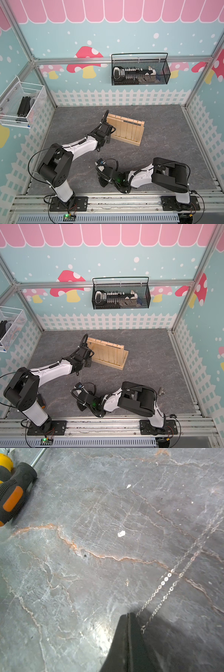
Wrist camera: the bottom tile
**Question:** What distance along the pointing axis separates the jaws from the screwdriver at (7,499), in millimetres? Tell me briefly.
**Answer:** Close to 120 mm.

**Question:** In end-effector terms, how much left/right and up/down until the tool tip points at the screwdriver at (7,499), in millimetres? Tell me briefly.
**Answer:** You'd go 161 mm to the left and 66 mm up.

